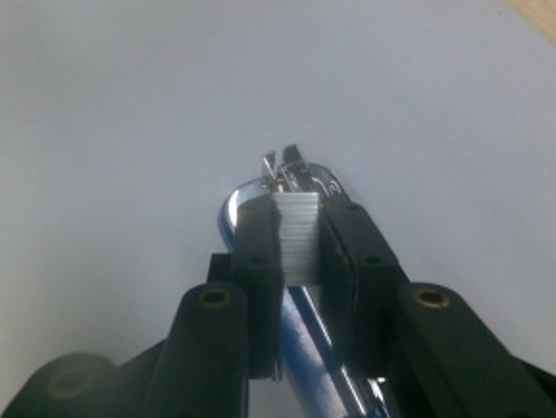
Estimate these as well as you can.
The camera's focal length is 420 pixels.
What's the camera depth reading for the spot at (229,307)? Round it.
Roughly 6 cm.
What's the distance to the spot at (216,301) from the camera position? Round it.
Somewhere near 7 cm.
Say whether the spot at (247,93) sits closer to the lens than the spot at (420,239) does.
no
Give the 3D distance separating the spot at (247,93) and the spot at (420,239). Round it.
Straight line: 12 cm.
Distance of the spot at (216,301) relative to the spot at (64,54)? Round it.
Roughly 23 cm.
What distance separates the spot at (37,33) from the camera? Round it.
The spot at (37,33) sits about 24 cm away.
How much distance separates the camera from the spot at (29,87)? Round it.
The spot at (29,87) sits about 22 cm away.
